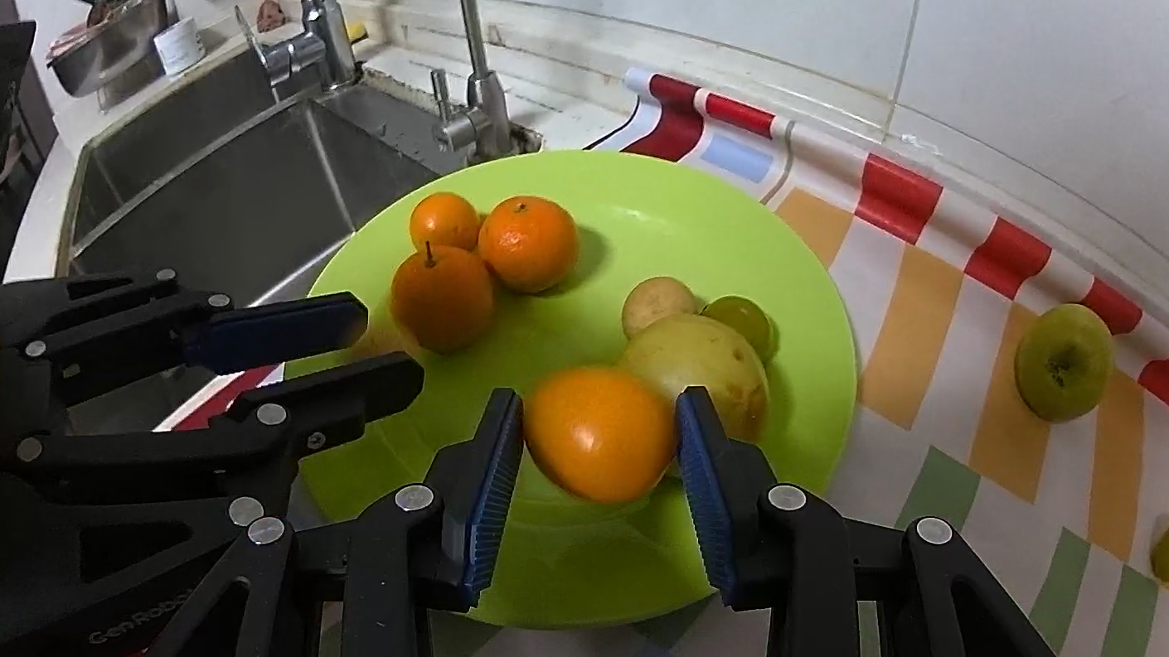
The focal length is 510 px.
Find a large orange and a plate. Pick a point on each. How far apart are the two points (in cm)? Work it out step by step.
Large orange: at (598, 428), depth ≈ 10.4 cm
Plate: at (574, 563), depth ≈ 12.6 cm
Difference across the image ≈ 5.0 cm
Depth difference = 12.6 - 10.4 = 2.2 cm
Total distance = sqrt(difference across the image^2 + depth difference^2) = sqrt(5.0^2 + 2.2^2) = 5.5 cm
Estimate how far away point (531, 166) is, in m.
0.26
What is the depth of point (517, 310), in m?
0.21
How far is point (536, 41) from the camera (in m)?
0.36
